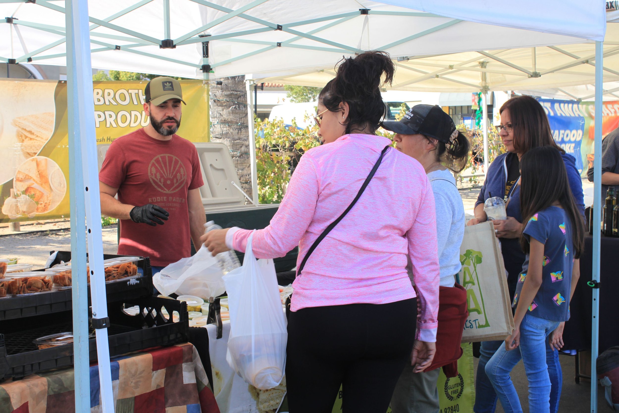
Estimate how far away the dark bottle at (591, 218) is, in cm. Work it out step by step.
Edge pixels: (591, 205), (590, 234)
Physical size ≈ 20.6 cm
Size in pixels = √((591 − 590)² + (234 − 205)²) = 29 px
Focal length ≈ 500 px
Distance = focal length × physical size ÷ size in pixels = 500 × 20.6 ÷ 29 = 355.2 cm
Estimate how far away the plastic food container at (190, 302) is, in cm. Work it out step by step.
Edge pixels: (176, 299), (203, 301)
Physical size ≈ 12.5 cm
Size in pixels = √((203 − 176)² + (301 − 299)²) = 27 px
Distance = focal length × physical size ÷ size in pixels = 500 × 12.5 ÷ 27 = 231.5 cm
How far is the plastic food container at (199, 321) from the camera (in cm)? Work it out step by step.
Edge pixels: (189, 323), (207, 320)
Physical size ≈ 7.7 cm
Size in pixels = √((207 − 189)² + (323 − 320)²) = 18 px
Distance = focal length × physical size ÷ size in pixels = 500 × 7.7 ÷ 18 = 213.9 cm
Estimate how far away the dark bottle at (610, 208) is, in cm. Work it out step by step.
Edge pixels: (612, 186), (606, 236)
Physical size ≈ 32.2 cm
Size in pixels = √((612 − 606)² + (236 − 186)²) = 50 px
Distance = focal length × physical size ÷ size in pixels = 500 × 32.2 ÷ 50 = 322.0 cm
